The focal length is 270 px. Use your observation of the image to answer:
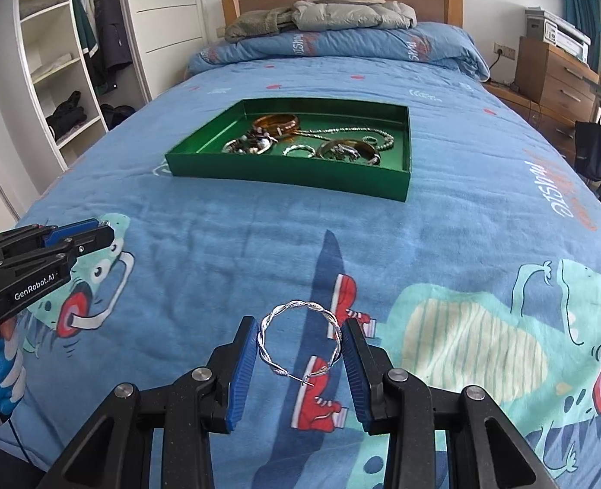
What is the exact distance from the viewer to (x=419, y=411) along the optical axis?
57 millimetres

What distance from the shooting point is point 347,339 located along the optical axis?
0.106 metres

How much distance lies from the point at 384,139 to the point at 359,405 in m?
0.350

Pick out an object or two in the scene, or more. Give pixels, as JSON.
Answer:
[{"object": "twisted silver hoop bracelet", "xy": [300, 340]}]

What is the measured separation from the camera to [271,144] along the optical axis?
340mm

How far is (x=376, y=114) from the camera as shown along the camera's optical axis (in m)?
0.387

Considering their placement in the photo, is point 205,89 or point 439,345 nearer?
point 439,345

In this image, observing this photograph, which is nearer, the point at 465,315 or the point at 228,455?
the point at 228,455

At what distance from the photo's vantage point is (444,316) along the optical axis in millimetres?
163

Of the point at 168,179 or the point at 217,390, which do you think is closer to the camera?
the point at 217,390

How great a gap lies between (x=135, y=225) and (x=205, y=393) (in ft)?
0.895

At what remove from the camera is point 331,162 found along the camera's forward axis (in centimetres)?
24.5

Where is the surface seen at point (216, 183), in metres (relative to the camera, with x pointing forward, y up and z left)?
(0.299, 0.072, 0.099)

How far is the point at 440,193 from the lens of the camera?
9.94 inches

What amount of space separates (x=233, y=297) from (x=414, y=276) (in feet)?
0.453

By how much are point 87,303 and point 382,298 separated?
0.287 m

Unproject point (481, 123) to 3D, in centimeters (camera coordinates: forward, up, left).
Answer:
(41.5, 25.3, -37.3)

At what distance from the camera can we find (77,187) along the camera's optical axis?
40.3cm
